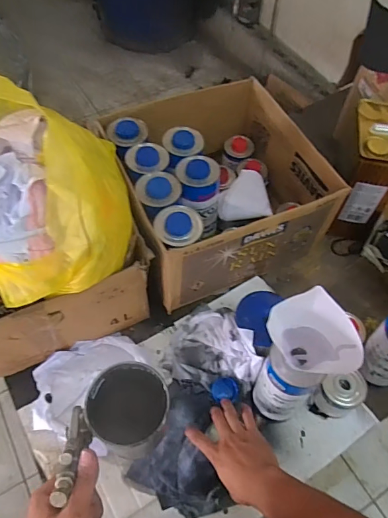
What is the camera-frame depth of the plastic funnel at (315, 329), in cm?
54.6
